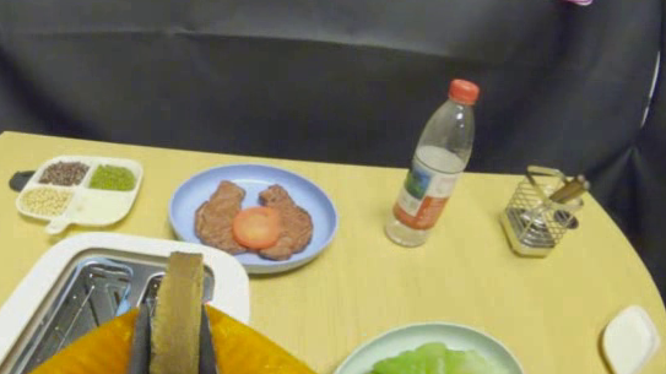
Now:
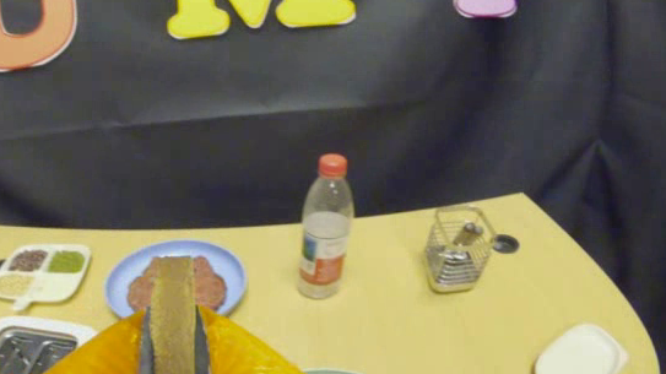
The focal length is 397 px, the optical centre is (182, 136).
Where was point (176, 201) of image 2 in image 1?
[234, 129]
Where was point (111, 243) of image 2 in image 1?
[166, 161]
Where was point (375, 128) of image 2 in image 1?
hidden
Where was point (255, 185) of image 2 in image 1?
[322, 122]
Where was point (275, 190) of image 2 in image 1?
[342, 131]
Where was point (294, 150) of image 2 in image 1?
[373, 88]
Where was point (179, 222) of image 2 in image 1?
[232, 153]
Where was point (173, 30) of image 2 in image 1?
out of view
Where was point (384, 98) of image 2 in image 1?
[464, 54]
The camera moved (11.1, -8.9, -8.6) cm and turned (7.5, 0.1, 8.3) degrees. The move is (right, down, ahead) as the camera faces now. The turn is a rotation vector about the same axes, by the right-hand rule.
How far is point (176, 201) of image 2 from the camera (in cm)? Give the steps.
Match in image 1: (234, 129)
Lens distortion: too large to triangulate
Depth ≈ 81.6 cm
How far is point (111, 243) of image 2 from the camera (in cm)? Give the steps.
Match in image 1: (166, 161)
Lens distortion: too large to triangulate
Depth ≈ 68.5 cm
